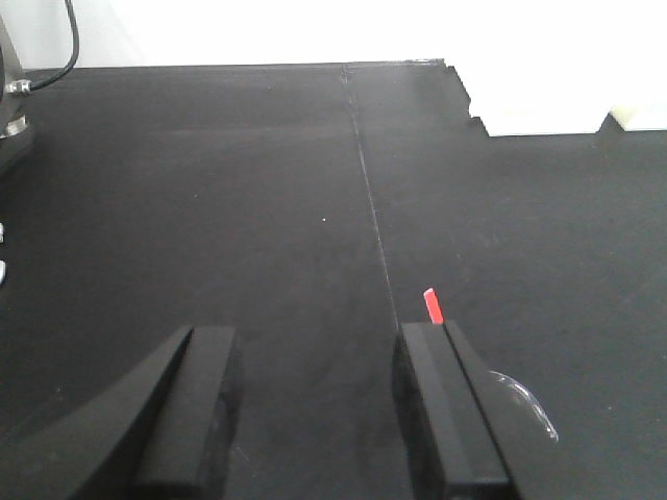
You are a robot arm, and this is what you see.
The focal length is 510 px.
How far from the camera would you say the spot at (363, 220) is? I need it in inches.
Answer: Its depth is about 19.7 inches.
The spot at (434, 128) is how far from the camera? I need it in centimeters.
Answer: It's 61.9 centimeters away.
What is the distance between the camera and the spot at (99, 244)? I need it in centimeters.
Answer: Depth: 47.3 centimeters.
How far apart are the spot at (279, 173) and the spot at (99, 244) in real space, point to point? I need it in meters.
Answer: I get 0.193 meters.
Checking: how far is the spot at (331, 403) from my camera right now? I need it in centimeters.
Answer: Somewhere near 35.9 centimeters.
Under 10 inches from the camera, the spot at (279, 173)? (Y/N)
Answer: N
